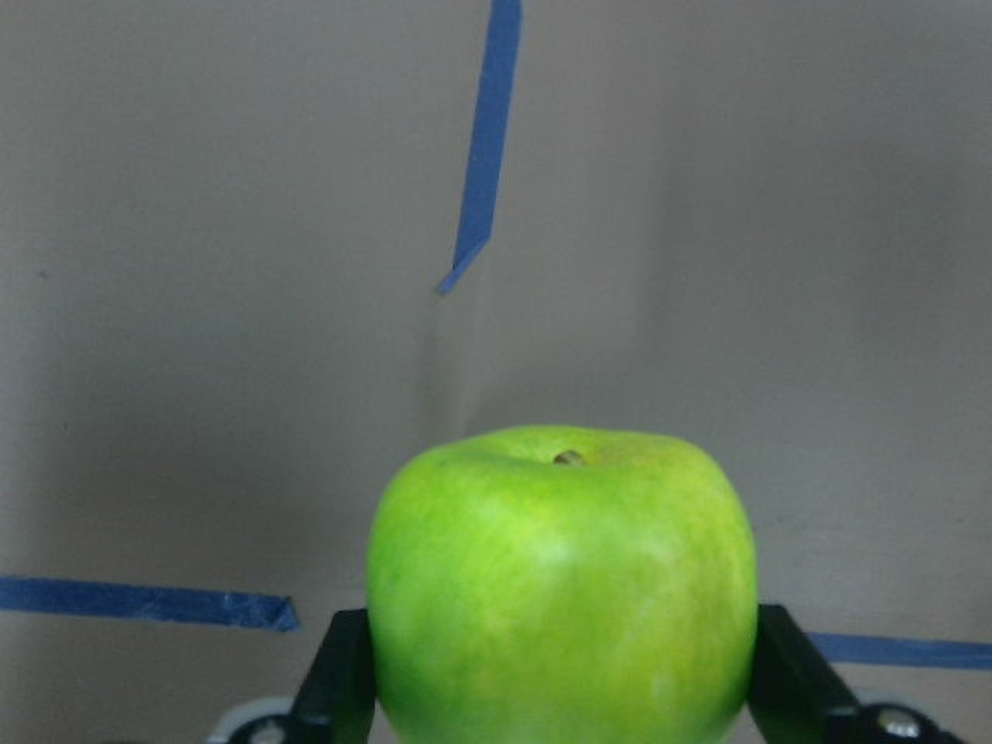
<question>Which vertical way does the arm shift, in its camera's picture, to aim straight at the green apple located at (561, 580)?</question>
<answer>up</answer>
